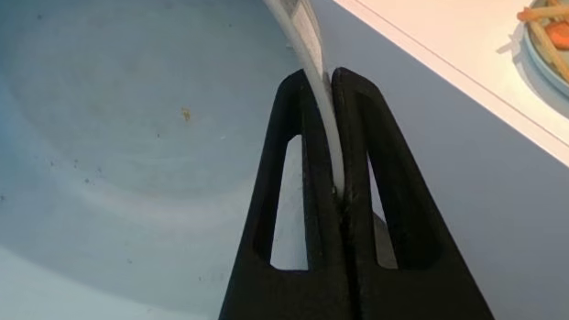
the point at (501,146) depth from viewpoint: 52.9 centimetres
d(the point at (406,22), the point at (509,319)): 35.3 centimetres
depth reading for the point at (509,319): 67.9 centimetres
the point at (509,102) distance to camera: 52.5 centimetres
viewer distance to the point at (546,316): 61.7 centimetres
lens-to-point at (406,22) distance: 59.4 centimetres
